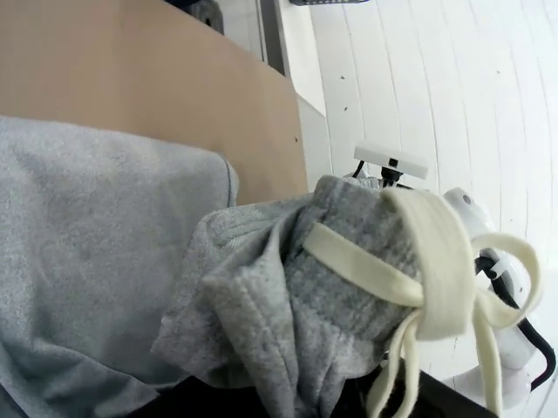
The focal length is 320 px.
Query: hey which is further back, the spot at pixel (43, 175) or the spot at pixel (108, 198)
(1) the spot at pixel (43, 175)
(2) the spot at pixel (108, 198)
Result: 2
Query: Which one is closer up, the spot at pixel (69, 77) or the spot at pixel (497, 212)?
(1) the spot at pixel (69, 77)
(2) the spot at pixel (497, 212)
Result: 1
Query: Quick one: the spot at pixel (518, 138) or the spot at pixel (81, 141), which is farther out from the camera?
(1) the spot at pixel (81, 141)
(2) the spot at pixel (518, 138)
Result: 2
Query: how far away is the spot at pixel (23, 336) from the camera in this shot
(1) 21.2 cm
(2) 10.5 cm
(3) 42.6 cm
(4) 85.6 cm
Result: 2
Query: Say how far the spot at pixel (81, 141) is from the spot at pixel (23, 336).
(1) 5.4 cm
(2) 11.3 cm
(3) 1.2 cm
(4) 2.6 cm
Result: 2
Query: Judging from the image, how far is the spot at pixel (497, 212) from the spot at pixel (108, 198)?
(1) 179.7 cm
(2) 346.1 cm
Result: 1
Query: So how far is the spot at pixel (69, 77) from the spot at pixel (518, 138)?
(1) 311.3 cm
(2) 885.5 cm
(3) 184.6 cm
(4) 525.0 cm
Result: 3
